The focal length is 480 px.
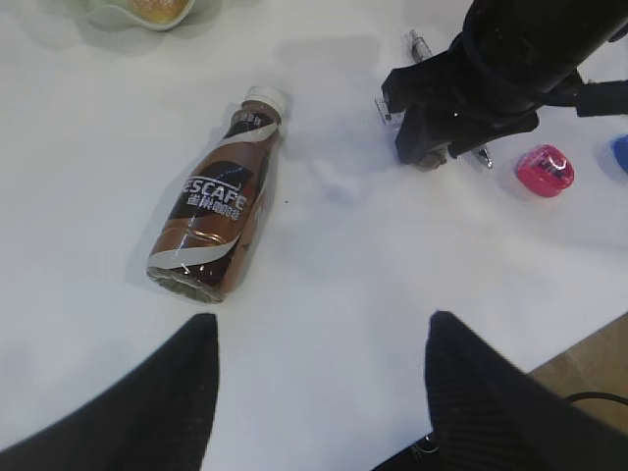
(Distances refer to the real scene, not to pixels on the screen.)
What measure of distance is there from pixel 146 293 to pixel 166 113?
0.150 meters

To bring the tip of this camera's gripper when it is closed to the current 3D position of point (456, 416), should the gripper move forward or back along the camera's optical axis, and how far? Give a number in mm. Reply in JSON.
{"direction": "back", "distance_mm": 22}

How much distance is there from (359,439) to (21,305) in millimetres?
246

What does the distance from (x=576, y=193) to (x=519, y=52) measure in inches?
9.12

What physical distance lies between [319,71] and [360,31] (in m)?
0.061

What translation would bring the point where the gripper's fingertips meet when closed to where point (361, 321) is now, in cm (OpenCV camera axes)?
(3.2, 4.3, 23.2)

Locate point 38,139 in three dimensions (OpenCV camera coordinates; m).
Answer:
(-0.214, -0.062, 0.378)

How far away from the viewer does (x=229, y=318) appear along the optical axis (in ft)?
1.127

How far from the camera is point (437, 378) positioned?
0.110 meters

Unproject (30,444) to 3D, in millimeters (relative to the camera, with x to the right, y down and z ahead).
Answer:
(-39, 31, 67)

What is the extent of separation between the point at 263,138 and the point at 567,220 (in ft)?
0.843

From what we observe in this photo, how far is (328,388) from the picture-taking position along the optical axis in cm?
33.4

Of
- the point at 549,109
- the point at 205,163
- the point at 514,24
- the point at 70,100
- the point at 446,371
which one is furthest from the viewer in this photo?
the point at 549,109

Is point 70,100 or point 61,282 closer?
point 61,282

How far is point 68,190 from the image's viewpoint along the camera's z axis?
365 mm

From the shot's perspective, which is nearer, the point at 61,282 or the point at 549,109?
the point at 61,282

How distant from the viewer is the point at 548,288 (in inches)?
14.82

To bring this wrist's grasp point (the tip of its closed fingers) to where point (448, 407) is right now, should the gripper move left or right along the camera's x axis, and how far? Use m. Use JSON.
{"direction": "right", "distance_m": 0.026}

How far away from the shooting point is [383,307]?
357 millimetres

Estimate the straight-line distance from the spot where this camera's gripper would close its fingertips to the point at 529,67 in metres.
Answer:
0.176

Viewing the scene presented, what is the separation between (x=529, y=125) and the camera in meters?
0.287

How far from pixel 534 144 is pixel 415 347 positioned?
0.211 meters

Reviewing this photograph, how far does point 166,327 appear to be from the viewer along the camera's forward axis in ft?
1.105

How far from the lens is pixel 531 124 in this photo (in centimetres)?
28.7

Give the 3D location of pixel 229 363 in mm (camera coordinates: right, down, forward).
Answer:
(-59, 99, 333)

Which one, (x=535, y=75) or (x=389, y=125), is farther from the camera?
(x=389, y=125)

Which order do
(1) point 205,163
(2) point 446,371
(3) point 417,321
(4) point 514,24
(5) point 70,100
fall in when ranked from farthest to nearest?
(5) point 70,100 → (3) point 417,321 → (1) point 205,163 → (4) point 514,24 → (2) point 446,371
